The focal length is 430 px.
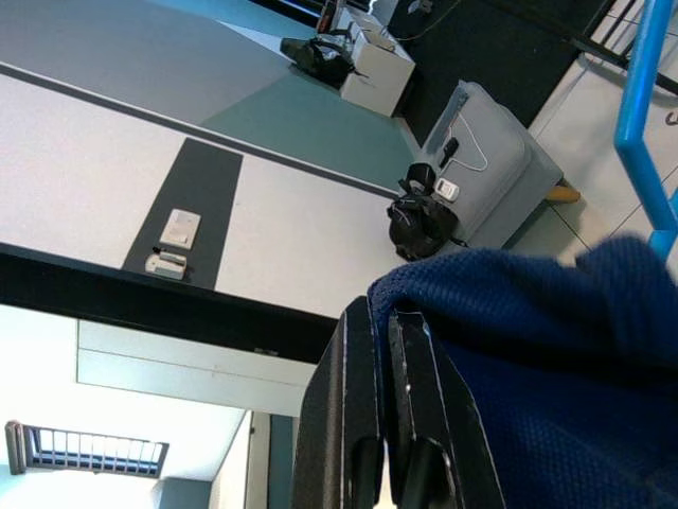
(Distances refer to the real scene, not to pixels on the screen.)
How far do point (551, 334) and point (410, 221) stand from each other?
3.718 ft

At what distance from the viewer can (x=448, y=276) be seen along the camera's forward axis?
0.300ft

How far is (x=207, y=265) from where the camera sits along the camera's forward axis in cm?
103.9

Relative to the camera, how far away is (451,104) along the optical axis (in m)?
1.36

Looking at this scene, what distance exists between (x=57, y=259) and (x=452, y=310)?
1.03 m

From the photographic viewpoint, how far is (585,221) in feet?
3.68

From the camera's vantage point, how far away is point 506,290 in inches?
3.60

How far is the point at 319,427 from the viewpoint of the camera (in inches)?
2.68

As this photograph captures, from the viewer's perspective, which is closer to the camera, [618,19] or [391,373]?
[391,373]

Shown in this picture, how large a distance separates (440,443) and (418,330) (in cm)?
2.3

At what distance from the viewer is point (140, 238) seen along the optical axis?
1034 millimetres

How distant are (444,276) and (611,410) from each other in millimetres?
49

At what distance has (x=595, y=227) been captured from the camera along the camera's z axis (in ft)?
3.57

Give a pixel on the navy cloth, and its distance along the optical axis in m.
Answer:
[550, 361], 0.096 m

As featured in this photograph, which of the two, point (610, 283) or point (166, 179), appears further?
point (166, 179)

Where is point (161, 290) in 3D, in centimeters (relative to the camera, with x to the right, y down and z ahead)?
(-40.3, 8.6, 95.8)

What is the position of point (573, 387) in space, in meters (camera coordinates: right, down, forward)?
(0.053, 0.031, 0.097)
